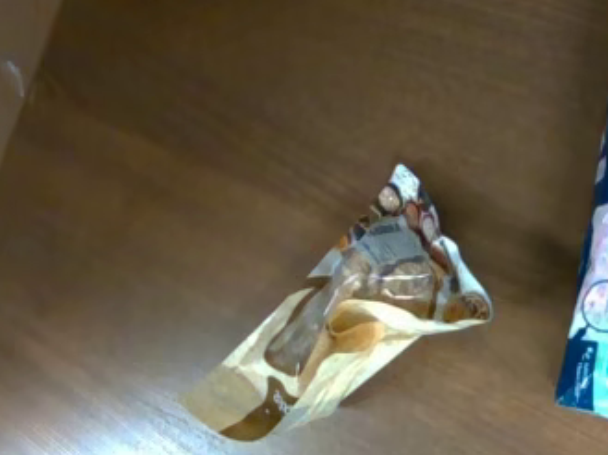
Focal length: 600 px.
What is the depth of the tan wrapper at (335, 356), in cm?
37.9
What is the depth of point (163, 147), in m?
0.489
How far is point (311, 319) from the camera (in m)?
0.407
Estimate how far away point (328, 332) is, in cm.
38.2
